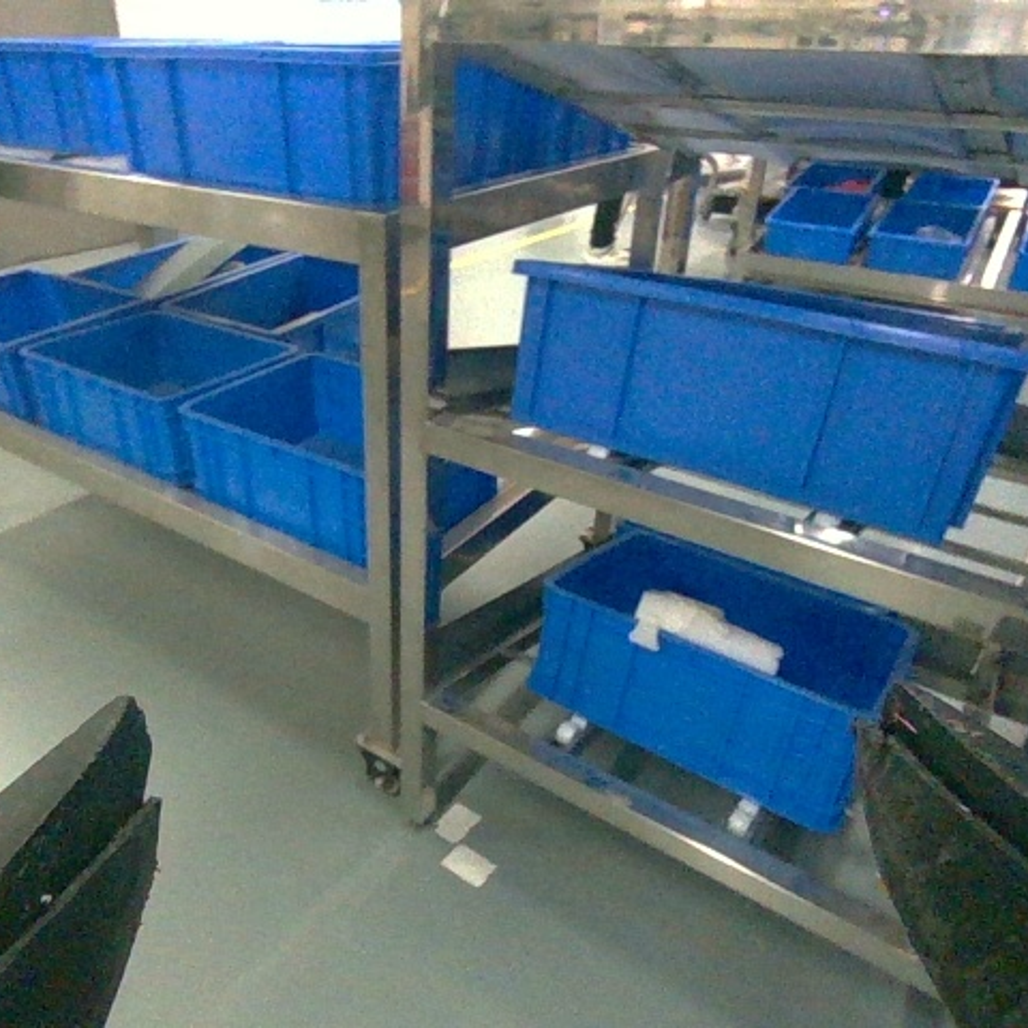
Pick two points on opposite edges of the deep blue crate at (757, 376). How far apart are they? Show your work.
Physical size ≈ 44.5 cm
Opposite edges: (526, 313), (997, 443)
Size in pixels = √((997 − 526)² + (443 − 313)²) = 489 px
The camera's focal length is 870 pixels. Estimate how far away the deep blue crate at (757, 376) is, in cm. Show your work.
Depth = focal length × physical size / size in pixels = 870 × 44.5 / 489 = 79.2 cm
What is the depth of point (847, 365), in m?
0.74
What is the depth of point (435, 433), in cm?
96.2
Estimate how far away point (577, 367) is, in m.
0.90
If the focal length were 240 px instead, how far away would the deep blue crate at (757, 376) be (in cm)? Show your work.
Depth = focal length × physical size / size in pixels = 240 × 44.5 / 489 = 21.8 cm
